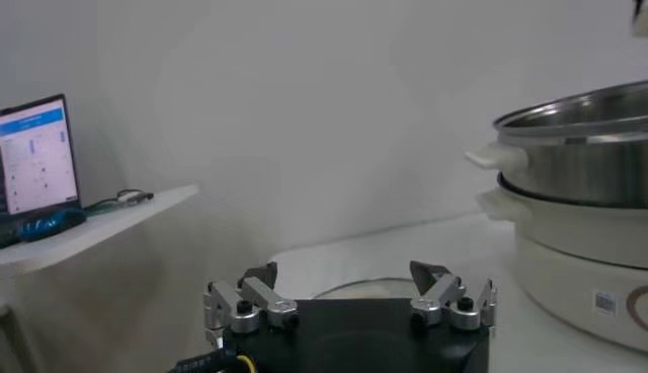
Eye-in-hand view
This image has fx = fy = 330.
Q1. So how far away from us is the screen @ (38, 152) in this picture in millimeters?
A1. Roughly 696 millimeters.

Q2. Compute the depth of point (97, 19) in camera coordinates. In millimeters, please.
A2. About 721 millimeters from the camera.

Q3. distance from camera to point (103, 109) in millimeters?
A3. Around 767 millimeters.

